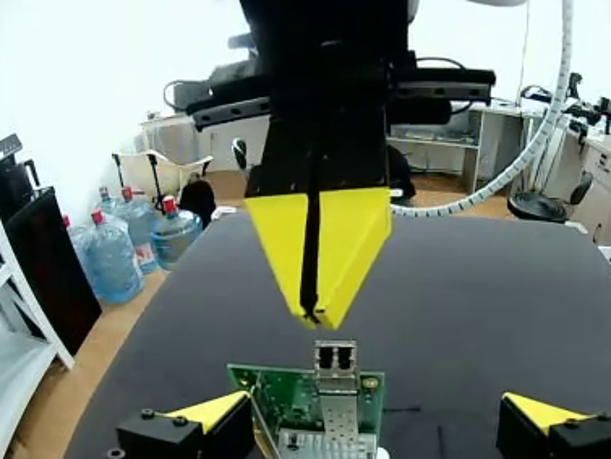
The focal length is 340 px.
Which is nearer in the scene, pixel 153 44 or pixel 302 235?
pixel 302 235

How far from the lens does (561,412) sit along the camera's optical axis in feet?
0.216

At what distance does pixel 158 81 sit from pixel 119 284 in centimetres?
180.3

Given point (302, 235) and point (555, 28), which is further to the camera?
point (555, 28)

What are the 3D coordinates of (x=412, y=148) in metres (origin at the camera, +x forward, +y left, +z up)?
(2.647, -0.849, 0.682)

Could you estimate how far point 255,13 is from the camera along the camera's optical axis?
0.129 metres

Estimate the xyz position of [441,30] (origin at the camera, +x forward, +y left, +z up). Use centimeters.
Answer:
(219.3, -95.8, 160.7)

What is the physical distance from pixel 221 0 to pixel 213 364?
3124 mm

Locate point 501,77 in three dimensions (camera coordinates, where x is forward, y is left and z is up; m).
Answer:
(2.220, -1.483, 1.294)

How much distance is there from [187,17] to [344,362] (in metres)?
3.396

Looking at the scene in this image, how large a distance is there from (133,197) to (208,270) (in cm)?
167.4

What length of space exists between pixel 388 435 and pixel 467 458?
6.9 cm

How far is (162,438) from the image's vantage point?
64mm

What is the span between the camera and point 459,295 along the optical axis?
0.374m

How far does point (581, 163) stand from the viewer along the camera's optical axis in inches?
60.85

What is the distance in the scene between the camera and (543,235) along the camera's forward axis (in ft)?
1.562

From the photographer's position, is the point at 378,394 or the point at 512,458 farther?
the point at 378,394

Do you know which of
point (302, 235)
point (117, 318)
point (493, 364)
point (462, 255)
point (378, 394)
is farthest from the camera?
point (117, 318)

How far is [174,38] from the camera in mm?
2585

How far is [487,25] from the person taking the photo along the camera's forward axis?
2.075 meters

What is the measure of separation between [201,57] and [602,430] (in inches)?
131.66

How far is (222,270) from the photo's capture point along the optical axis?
469 mm

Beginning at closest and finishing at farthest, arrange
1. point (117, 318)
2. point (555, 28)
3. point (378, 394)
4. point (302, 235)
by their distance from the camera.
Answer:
point (302, 235) < point (378, 394) < point (117, 318) < point (555, 28)
